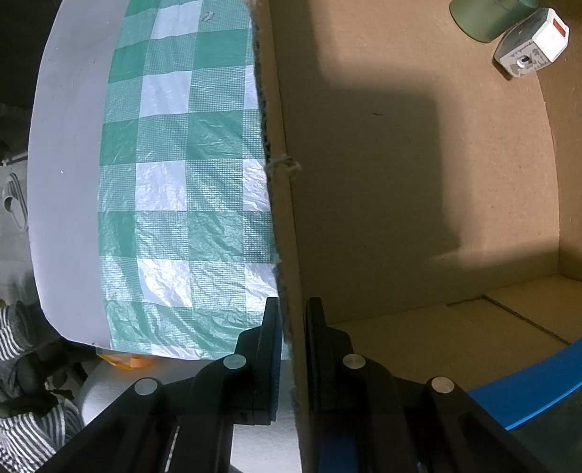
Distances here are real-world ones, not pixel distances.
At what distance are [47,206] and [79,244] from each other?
4.5 centimetres

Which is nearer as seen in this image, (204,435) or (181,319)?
(204,435)

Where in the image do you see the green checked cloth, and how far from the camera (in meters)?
(179,148), 0.159 meters

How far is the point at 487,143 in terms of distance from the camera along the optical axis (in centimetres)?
15.5

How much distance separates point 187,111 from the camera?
0.157m

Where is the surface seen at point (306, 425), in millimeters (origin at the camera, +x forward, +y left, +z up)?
(71, -4, -55)

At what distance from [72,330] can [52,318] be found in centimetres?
2.5

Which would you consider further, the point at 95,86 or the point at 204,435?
the point at 95,86

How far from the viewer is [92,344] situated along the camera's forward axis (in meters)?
0.173

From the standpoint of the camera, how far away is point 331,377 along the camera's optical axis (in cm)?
7.5

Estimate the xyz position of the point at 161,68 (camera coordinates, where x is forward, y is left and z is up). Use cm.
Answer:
(15.2, 8.5, 11.0)

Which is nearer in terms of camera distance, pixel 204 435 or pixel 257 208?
pixel 204 435

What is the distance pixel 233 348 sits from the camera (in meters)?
0.172

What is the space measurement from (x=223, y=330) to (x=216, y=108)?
136 mm

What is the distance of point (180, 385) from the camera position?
7.2 centimetres

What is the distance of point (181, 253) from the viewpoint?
16.6cm

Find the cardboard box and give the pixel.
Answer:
[278,176]

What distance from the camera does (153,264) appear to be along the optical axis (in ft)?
0.547

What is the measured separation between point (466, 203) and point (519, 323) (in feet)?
0.271

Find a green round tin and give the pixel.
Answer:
(492, 0)
